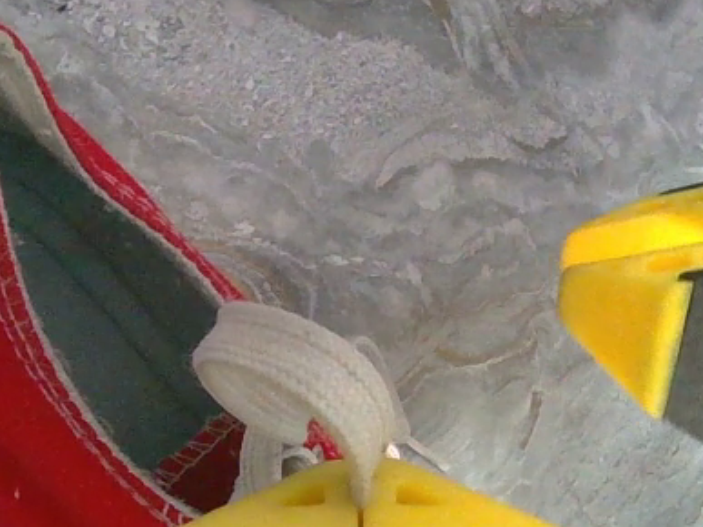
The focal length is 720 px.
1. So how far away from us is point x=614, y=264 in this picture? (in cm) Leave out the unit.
17.8
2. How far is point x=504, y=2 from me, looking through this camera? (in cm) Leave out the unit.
31.9
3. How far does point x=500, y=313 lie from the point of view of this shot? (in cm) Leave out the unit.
26.9
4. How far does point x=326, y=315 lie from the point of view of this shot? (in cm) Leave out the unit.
22.3
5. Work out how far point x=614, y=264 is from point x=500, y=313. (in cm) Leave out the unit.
9.3
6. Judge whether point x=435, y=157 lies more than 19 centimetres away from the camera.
yes
